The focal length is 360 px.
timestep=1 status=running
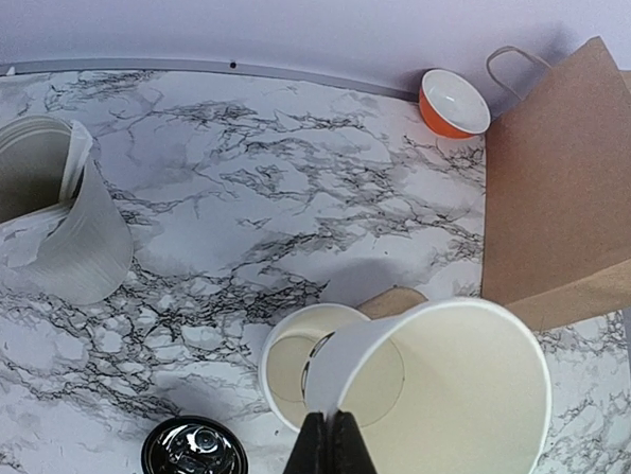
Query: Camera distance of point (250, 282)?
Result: 35.0 cm.
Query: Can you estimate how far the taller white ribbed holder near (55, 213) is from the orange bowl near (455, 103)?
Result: 52.0 cm.
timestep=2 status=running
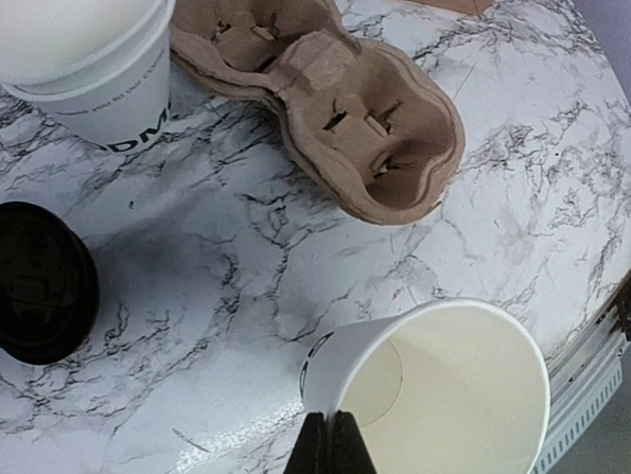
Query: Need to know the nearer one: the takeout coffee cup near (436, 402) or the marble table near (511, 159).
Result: The takeout coffee cup.
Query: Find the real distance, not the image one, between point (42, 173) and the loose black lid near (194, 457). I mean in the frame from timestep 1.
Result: 27.0 cm.
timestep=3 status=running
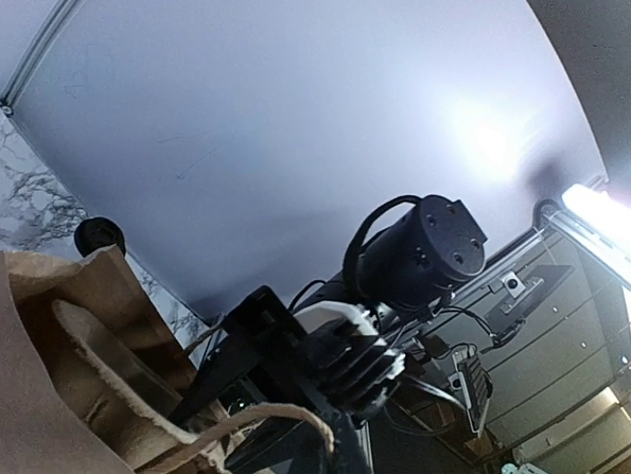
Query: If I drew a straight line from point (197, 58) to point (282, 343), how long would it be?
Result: 58.2 cm.
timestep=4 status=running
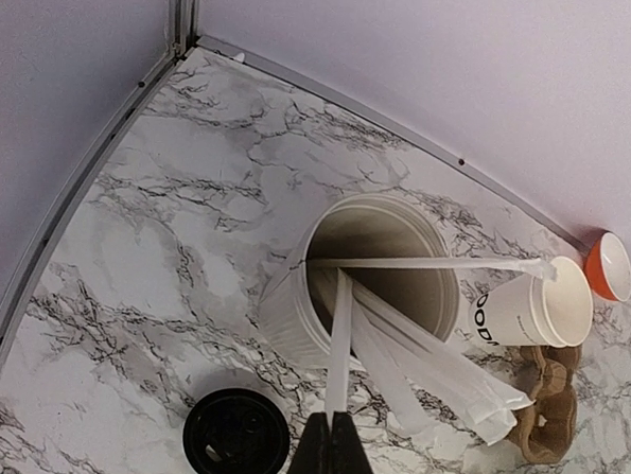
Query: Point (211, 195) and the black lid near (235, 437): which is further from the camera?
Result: Point (211, 195).
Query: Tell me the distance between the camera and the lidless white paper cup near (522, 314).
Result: 29.4 cm.
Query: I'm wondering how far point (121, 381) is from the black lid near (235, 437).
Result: 11.2 cm.
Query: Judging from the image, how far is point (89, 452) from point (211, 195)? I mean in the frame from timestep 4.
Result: 27.4 cm.
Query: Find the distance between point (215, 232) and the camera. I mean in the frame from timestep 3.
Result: 71.6 cm.
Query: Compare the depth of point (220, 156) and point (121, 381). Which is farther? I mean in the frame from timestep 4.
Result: Point (220, 156).
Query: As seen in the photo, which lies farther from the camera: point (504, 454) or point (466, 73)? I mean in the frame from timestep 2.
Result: Point (466, 73).
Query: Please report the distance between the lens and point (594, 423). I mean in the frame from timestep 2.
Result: 29.6 cm.
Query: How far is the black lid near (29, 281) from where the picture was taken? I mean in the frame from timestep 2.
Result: 17.3 cm.
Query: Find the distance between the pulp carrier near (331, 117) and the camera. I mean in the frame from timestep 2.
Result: 23.0 cm.
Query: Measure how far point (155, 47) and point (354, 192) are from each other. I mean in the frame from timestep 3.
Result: 48.1 cm.
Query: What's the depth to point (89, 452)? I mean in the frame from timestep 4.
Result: 23.4 cm.
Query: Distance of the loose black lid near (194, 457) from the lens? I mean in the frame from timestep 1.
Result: 25.9 cm.
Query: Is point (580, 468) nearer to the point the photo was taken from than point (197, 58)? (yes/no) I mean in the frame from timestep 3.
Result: No.
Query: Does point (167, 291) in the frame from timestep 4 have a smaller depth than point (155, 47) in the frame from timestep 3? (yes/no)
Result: Yes.
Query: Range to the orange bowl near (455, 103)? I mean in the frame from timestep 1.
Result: 49.1 cm.
